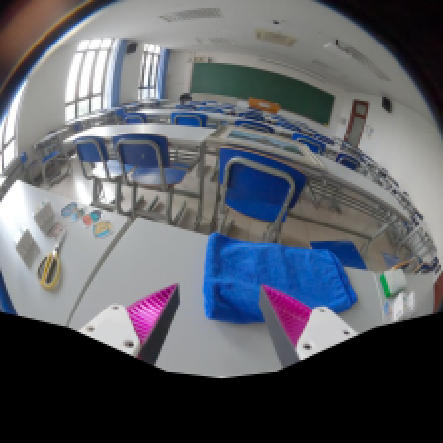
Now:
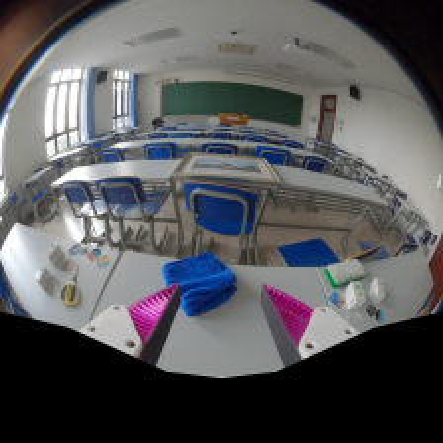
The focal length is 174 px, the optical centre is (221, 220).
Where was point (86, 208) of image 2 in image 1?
[97, 169]
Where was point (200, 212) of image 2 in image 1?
[234, 187]
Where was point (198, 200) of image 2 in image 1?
[234, 172]
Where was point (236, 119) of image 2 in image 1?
[266, 106]
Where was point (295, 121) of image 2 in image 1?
[324, 120]
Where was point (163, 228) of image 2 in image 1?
[181, 202]
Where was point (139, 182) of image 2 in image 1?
[165, 143]
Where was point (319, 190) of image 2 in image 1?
[360, 189]
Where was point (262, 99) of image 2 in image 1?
[294, 92]
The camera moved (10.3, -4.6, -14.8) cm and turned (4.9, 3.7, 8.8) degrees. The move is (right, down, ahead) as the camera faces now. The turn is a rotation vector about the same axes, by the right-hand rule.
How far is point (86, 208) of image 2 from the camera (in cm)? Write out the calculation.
In image 1: (97, 169)
Lens distortion: too large to triangulate
Depth ≈ 124.1 cm
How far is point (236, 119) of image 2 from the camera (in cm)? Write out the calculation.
In image 1: (266, 106)
Lens distortion: too large to triangulate
Depth ≈ 487.2 cm
